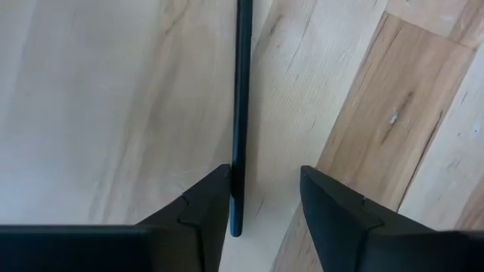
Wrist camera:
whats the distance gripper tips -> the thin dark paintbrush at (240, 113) The gap is 3.7 centimetres.
